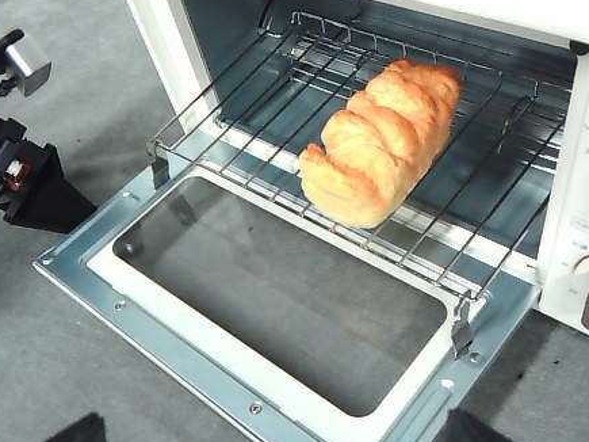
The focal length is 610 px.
In camera terms, the target is the oven at pixel column 335, row 339: what left/right, up/down and forward/back move should the bread at pixel column 386, row 140 make to get there?
left: 1.9 centimeters / down: 11.3 centimeters / forward: 8.1 centimeters

Is the bread too wide for the fingers, given they open to 13 centimeters?
no

